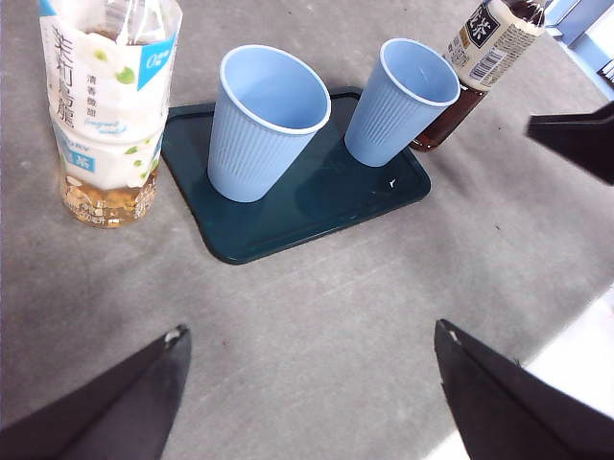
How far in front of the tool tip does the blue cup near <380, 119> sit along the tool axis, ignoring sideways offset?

0.322 m

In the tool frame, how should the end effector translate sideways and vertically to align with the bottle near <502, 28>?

Right by 0.169 m, then up by 0.104 m

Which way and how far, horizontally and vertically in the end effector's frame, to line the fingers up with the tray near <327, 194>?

Right by 0.012 m, then down by 0.045 m

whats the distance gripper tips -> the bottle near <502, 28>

0.387 m

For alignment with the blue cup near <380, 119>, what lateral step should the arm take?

Right by 0.062 m

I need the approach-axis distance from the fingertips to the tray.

0.309 m

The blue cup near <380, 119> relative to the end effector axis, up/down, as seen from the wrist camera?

Up by 0.025 m

